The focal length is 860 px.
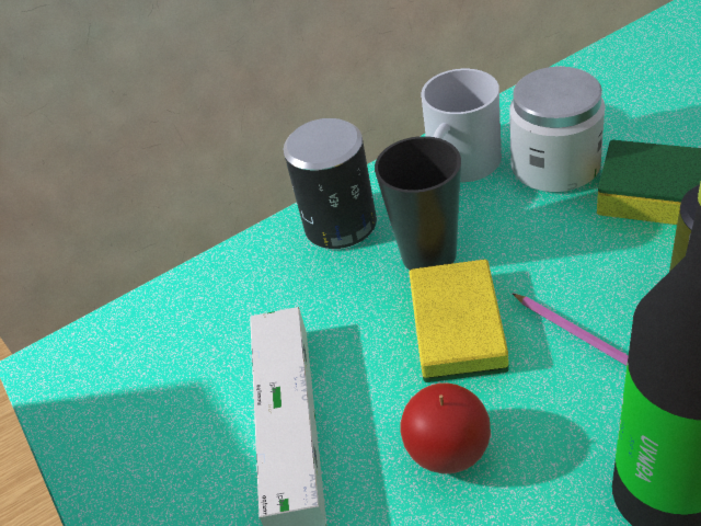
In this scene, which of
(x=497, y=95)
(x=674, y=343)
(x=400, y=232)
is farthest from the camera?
(x=497, y=95)

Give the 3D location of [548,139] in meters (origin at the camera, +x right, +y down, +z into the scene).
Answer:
(0.185, -0.115, 0.799)

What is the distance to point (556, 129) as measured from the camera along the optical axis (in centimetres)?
79.4

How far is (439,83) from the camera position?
87.7cm

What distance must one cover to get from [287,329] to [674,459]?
334 millimetres

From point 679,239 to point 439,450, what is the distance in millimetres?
253

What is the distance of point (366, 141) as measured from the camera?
1240 mm

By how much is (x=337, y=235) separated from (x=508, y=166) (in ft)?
0.67

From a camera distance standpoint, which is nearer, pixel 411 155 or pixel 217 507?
pixel 217 507

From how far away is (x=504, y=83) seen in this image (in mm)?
1331

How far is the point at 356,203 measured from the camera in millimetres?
804

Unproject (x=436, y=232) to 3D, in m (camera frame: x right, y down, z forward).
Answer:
(0.076, -0.027, 0.755)

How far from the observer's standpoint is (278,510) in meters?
0.61

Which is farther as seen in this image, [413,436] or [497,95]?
[497,95]

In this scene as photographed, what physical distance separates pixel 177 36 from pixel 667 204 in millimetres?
568

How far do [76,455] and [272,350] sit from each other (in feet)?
0.61

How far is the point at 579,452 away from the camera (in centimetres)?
64.9

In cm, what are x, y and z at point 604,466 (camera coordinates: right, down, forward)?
(18.9, 15.2, 63.8)

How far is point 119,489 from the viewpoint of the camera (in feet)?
2.26

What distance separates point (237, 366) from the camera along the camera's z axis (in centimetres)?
75.8

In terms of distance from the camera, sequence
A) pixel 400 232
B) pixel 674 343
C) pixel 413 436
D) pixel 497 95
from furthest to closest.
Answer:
pixel 497 95 > pixel 400 232 > pixel 413 436 > pixel 674 343

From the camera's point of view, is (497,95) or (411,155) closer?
(411,155)

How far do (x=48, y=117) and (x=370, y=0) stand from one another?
431 millimetres
